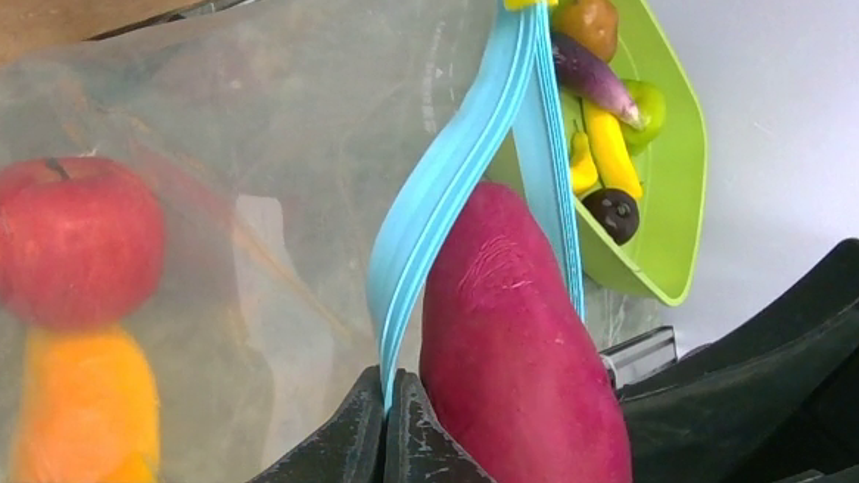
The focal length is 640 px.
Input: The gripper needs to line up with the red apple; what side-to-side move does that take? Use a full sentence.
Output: The arm's lateral step to align the jaws with the red apple is 14 cm to the left.
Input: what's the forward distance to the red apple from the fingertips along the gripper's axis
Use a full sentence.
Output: Along where the gripper points, the separation between its tips and the red apple is 11 cm.
